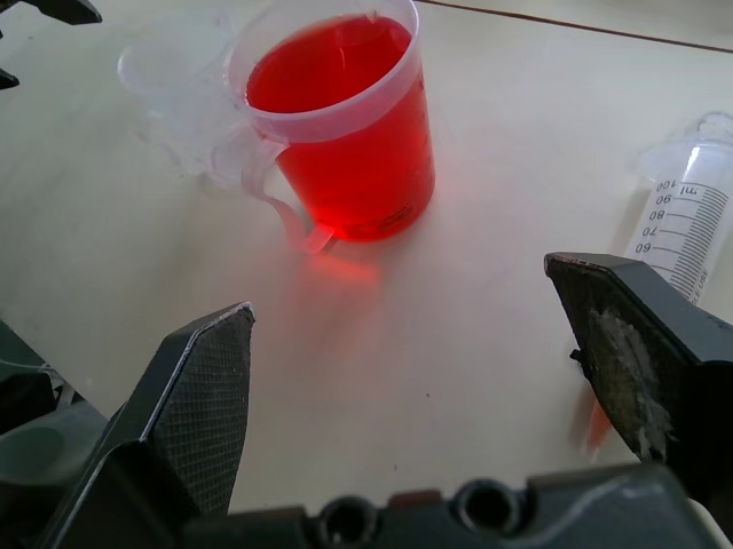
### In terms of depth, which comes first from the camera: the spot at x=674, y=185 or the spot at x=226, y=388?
The spot at x=226, y=388

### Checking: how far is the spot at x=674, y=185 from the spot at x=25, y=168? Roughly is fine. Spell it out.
Four hundred twenty-two millimetres

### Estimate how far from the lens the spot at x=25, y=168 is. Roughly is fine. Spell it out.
Three hundred thirty-five millimetres

